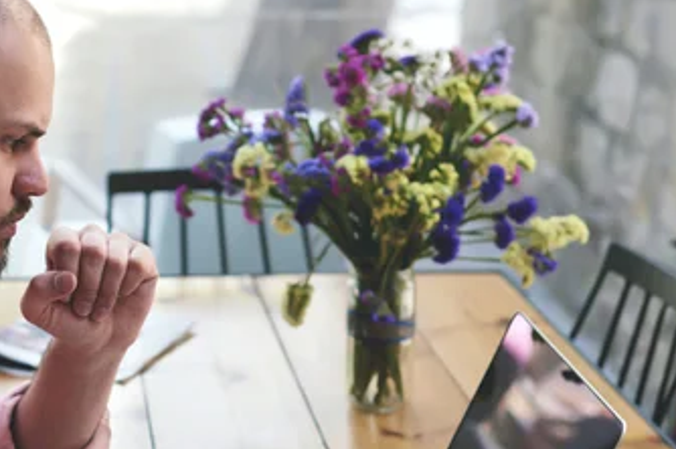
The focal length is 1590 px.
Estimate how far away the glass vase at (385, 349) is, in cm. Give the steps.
Edge pixels: (394, 276), (393, 409)
Real size ≈ 16.6 cm
Size in pixels = √((394 - 393)² + (409 - 276)²) = 133 px
Distance = focal length × real size / size in pixels = 1590 × 16.6 / 133 = 198.5 cm
